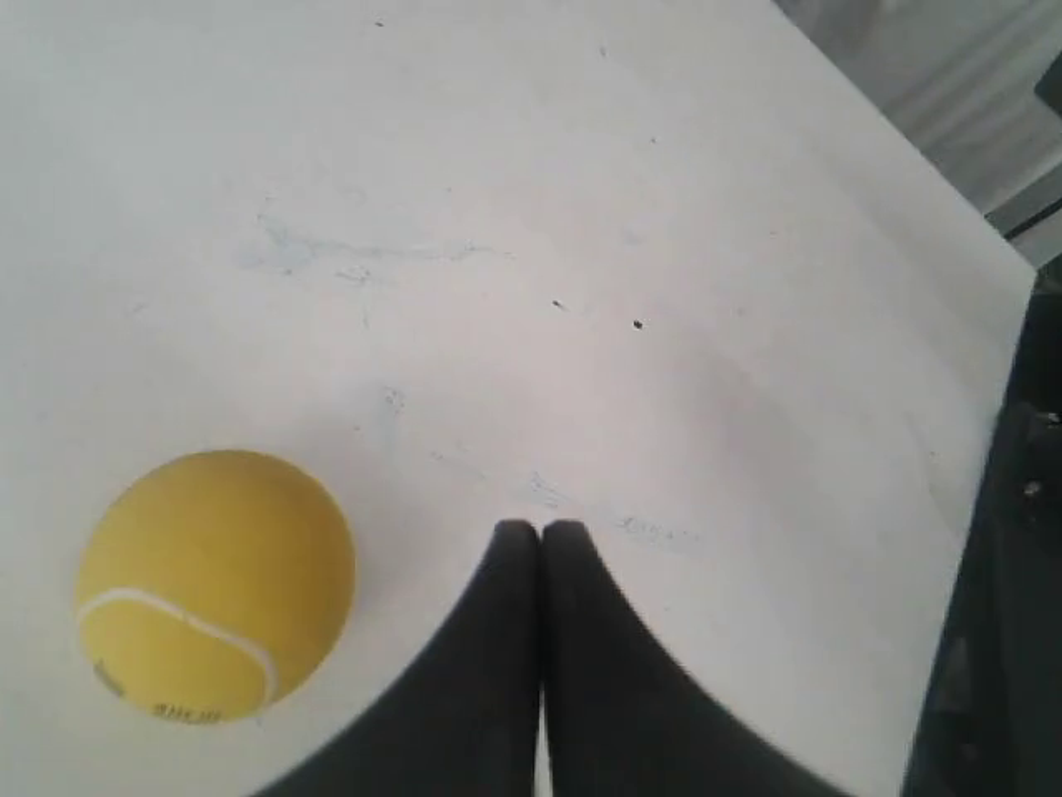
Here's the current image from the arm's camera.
What gripper opening do I need for the yellow tennis ball located at [214, 585]?
(A) 8.2 cm (B) 12.5 cm (C) 5.4 cm
(C)
How far into the scene is the yellow tennis ball located at [214, 585], counting from the camera?
(A) 15.7 cm (B) 25.3 cm (C) 40.8 cm
(A)
